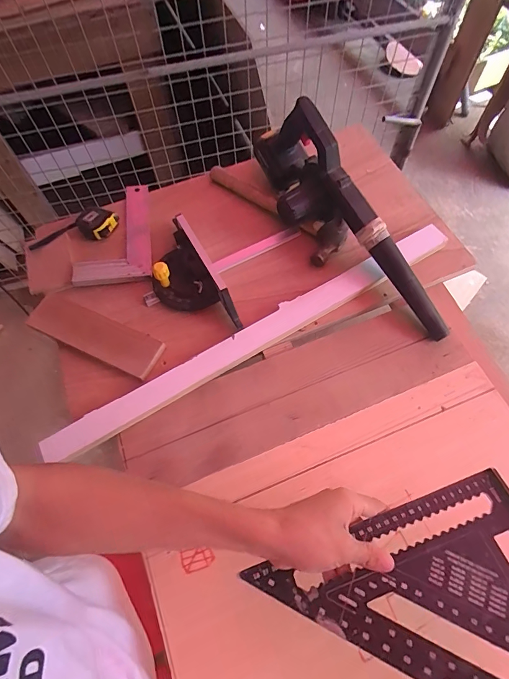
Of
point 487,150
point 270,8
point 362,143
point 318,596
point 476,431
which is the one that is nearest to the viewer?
point 318,596

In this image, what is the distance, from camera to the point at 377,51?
1165 mm

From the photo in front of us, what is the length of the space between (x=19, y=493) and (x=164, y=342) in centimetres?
35.5

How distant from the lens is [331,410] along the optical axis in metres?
0.582

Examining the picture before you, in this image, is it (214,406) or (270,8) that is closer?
(214,406)

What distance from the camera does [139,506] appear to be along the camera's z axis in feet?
1.185

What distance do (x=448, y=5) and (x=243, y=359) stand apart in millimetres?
1243

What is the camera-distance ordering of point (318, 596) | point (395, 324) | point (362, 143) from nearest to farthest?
point (318, 596) < point (395, 324) < point (362, 143)

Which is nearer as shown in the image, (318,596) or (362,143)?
(318,596)

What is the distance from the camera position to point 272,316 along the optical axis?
63.5 cm

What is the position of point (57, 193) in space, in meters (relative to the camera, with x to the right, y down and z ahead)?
(-0.713, -0.529, 1.361)

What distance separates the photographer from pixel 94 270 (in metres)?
0.698

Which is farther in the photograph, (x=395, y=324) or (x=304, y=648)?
(x=395, y=324)

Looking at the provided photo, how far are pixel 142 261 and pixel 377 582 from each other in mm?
696

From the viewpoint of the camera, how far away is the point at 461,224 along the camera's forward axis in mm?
1857

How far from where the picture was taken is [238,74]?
106.6 cm

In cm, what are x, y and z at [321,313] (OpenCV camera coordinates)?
(11.6, -4.4, 65.0)

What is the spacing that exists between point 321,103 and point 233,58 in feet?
1.060

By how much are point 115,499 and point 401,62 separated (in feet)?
4.798

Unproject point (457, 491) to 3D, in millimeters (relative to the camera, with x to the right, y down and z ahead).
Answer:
(227, 170, 421)

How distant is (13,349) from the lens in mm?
1626

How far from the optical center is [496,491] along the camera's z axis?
41.6 cm

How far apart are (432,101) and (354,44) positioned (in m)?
1.256
